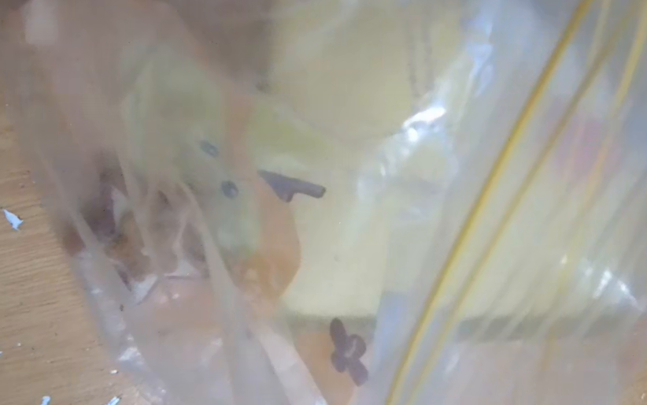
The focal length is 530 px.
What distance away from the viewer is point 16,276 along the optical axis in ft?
0.662

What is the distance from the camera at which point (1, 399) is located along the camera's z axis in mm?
208

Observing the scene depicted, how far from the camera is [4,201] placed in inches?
7.71

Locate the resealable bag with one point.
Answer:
(475, 299)

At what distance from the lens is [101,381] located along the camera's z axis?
0.719 feet

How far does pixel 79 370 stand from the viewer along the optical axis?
21.5 cm

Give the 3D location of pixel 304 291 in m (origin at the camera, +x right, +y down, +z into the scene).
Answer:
(-0.008, 0.037, 0.227)

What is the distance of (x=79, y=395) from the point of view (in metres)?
0.217

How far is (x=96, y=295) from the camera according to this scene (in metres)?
0.209

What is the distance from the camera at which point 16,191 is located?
197mm
